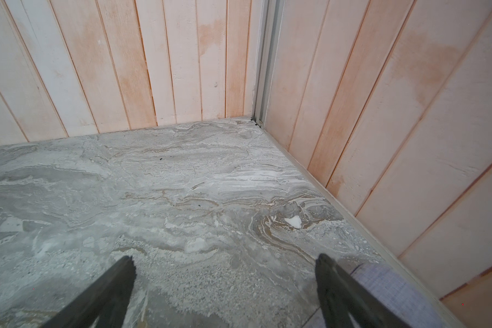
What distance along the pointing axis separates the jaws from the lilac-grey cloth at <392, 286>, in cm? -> 3.0 cm
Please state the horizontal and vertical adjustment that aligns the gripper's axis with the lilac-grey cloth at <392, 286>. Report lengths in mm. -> right 145 mm; down 70 mm
